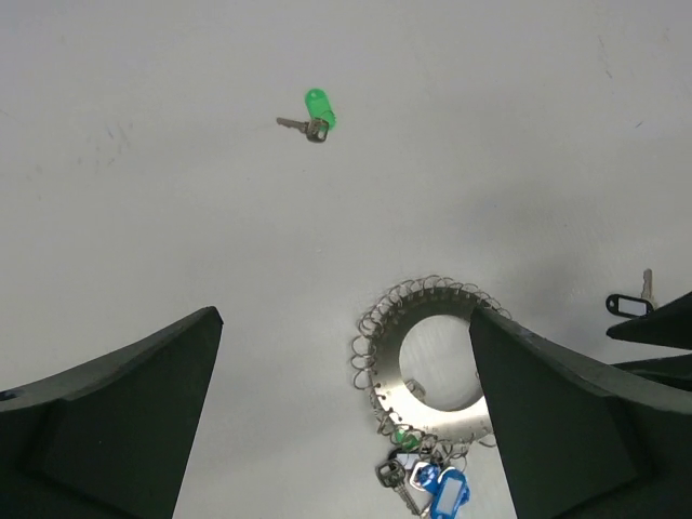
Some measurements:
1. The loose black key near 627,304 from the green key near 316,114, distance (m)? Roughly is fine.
around 0.37 meters
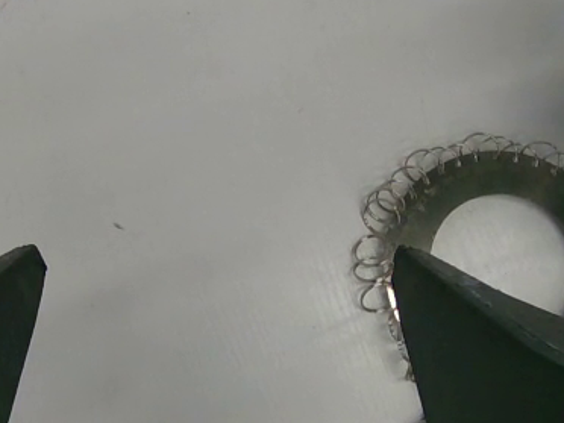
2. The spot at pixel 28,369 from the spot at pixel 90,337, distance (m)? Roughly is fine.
around 0.04 meters
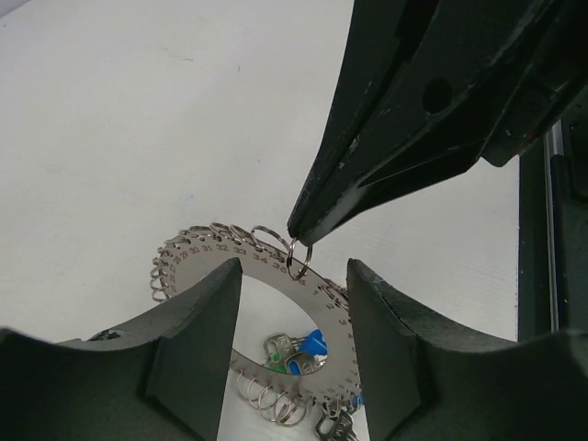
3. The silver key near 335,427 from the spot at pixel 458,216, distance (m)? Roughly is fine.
around 0.22 meters
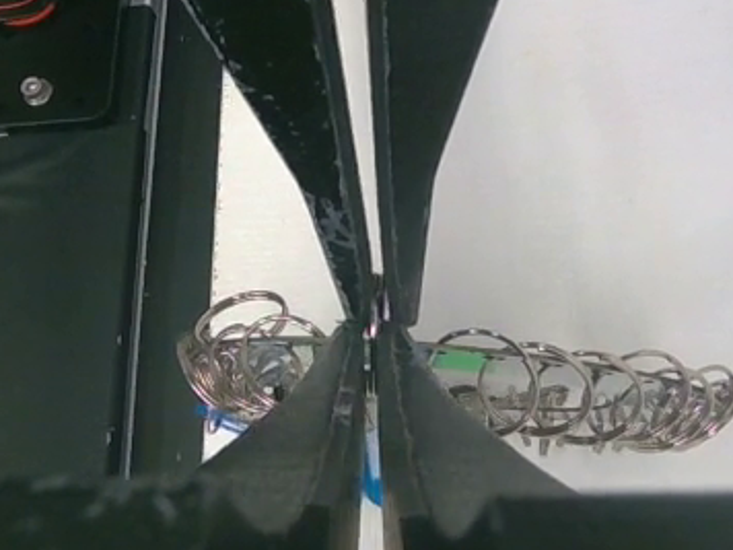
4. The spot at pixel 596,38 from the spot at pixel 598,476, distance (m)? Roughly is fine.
around 0.19 meters
